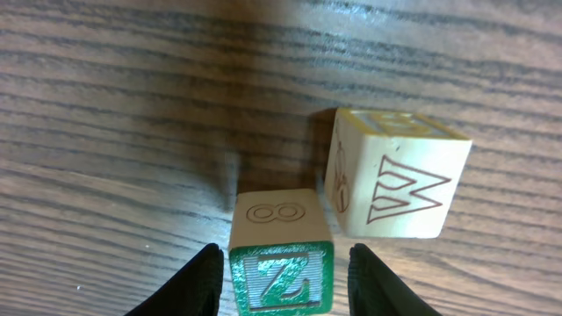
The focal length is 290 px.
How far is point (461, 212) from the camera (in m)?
0.116
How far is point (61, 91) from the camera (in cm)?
8.9
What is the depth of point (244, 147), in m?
0.100
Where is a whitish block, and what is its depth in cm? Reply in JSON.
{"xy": [397, 159], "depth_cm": 7.2}
